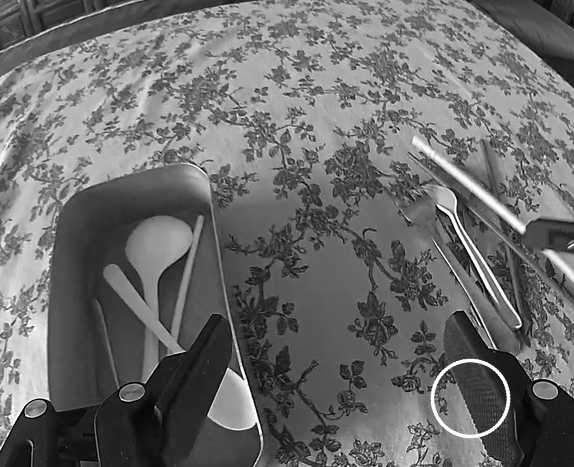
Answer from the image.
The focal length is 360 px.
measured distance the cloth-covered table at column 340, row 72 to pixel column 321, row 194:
20 cm
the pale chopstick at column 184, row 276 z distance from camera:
26 cm
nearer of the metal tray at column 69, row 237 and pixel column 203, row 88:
the metal tray at column 69, row 237
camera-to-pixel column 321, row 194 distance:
30 cm
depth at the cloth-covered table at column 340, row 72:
41 cm
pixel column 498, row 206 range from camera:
27 cm
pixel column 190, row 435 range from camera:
8 cm
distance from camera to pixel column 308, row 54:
44 cm
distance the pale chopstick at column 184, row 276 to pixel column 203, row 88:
25 cm
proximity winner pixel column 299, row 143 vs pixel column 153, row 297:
pixel column 153, row 297
